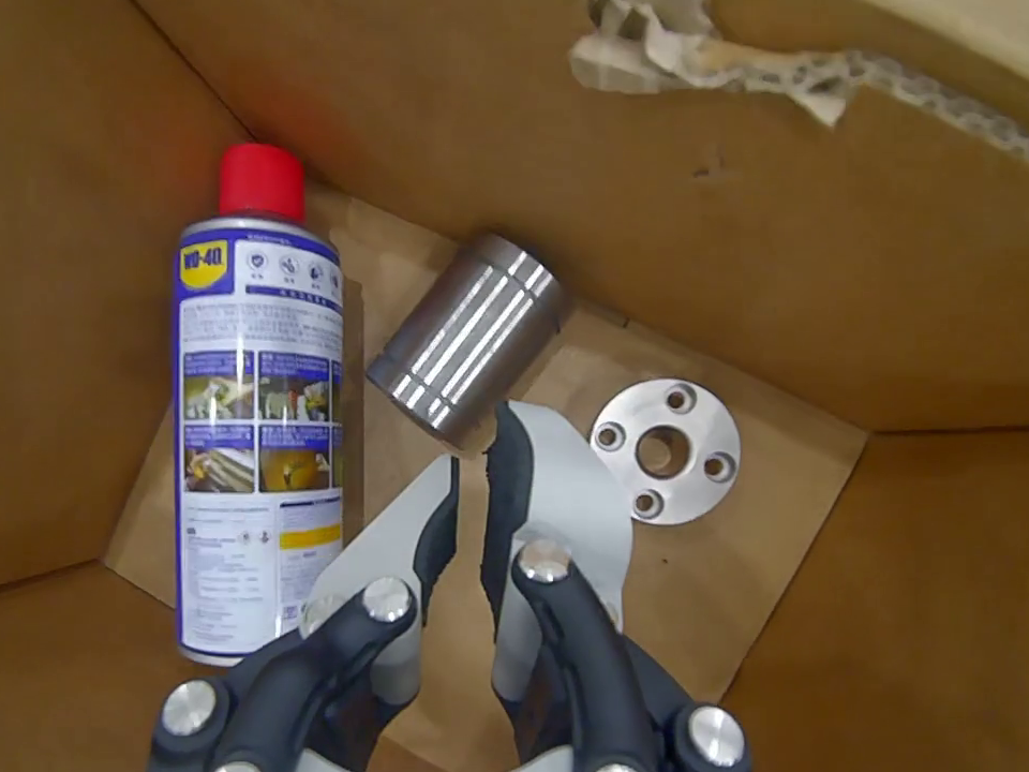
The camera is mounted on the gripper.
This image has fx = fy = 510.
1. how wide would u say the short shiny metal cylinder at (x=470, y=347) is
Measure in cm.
4.7 cm
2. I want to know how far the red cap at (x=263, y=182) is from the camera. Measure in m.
0.194 m or so.
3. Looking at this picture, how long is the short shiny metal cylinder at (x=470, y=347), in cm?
around 7.3 cm
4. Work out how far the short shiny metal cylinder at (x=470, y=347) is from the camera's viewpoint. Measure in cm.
I'd estimate 18.3 cm.
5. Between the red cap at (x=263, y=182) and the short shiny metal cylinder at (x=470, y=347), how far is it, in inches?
Estimated: 4.1 in.
